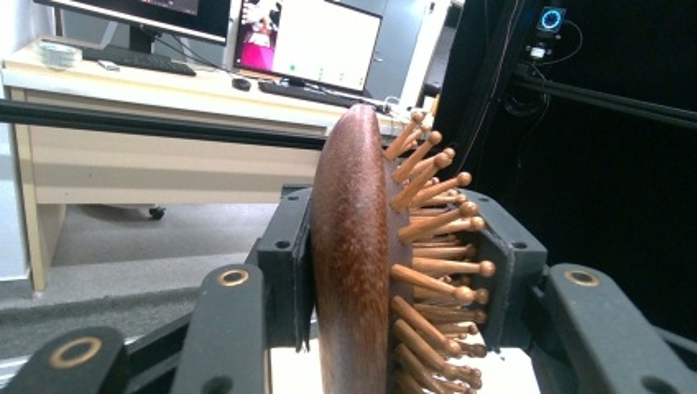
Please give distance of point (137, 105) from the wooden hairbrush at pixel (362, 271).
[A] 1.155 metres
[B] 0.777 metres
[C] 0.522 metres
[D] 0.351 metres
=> [A] 1.155 metres
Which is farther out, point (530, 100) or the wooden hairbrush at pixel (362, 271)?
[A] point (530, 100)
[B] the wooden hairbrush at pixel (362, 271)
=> [A] point (530, 100)
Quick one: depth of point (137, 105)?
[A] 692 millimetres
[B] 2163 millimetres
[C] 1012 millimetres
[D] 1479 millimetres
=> [C] 1012 millimetres
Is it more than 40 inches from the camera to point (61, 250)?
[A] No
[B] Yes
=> [B] Yes
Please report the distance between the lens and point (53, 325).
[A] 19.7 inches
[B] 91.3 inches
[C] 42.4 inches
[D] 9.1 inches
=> [C] 42.4 inches
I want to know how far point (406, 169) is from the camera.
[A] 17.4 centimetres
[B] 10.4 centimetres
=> [B] 10.4 centimetres
